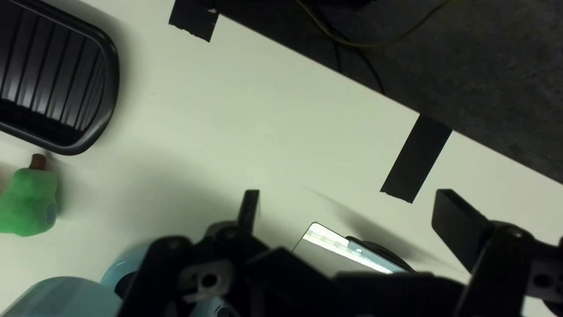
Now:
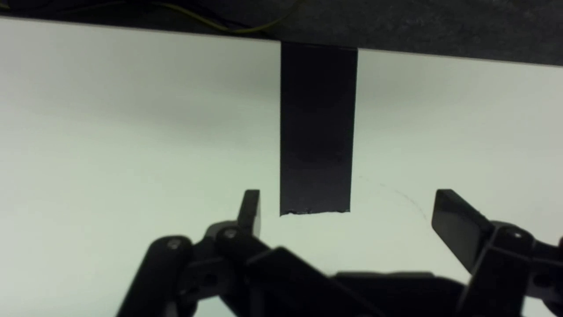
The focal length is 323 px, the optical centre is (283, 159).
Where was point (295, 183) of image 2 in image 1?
[394, 177]
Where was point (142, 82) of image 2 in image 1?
[353, 107]
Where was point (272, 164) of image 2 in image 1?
[388, 165]
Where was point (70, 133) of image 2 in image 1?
[312, 116]
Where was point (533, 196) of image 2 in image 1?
hidden
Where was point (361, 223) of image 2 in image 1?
[414, 209]
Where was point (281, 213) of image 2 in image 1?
[380, 190]
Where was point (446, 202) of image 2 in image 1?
on the gripper
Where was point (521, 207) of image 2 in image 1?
hidden
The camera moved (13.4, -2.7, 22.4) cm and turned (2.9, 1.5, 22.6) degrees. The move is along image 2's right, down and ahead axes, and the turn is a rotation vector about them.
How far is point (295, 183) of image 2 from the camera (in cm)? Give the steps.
In image 1: (394, 177)
Lens distortion: small
Corrected for the turn = (394, 177) rotated by (-2.9, -1.5, -22.6) degrees = (386, 151)
Parallax in x = 386 - 295 = 91 px
Pixels from centre = 386 - 283 = 103 px
Depth = (focal length * move right - pixels from centre * move ahead) / parallax = (323 * 13.4 - 103 * 22.4) / 91 = (4328.2 - 2307.2) / 91 = 2021 / 91 = 22.2 cm
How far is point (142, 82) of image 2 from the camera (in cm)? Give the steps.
In image 1: (353, 107)
Lens distortion: small
Corrected for the turn = (353, 107) rotated by (-2.9, -1.5, -22.6) degrees = (322, 103)
Parallax in x = 322 - 142 = 180 px
Pixels from centre = 322 - 283 = 39 px
Depth = (focal length * move right - pixels from centre * move ahead) / parallax = (323 * 13.4 - 39 * 22.4) / 180 = (4328.2 - 873.6) / 180 = 3454.6 / 180 = 19.2 cm
